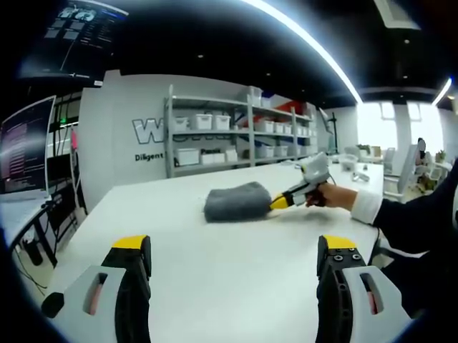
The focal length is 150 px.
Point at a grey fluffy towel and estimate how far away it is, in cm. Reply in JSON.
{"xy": [245, 201], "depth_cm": 40.6}
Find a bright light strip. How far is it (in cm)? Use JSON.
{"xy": [328, 57], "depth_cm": 165.2}
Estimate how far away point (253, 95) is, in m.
2.852
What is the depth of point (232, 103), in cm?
258.0
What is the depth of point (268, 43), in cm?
186.9
